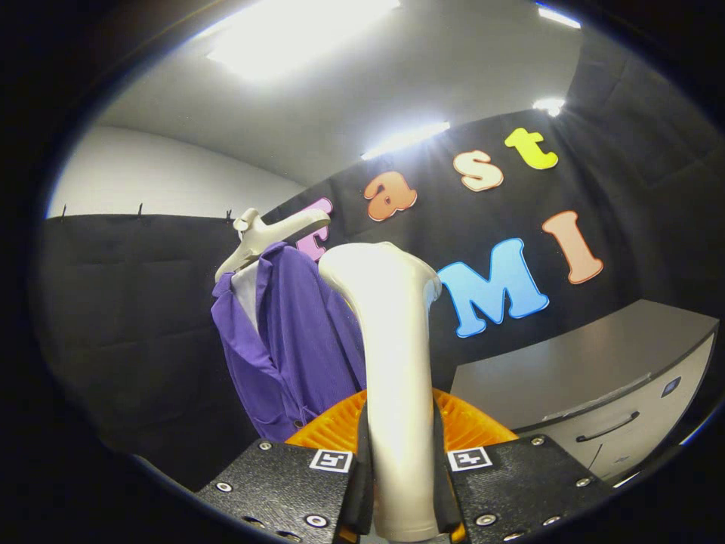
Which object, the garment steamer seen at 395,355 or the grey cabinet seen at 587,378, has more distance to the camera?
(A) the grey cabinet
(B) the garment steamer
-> (A)
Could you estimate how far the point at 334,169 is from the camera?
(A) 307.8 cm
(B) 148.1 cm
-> (A)
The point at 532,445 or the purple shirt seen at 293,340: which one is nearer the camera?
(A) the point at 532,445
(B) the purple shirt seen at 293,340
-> (A)
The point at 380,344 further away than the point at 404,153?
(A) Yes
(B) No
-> (B)
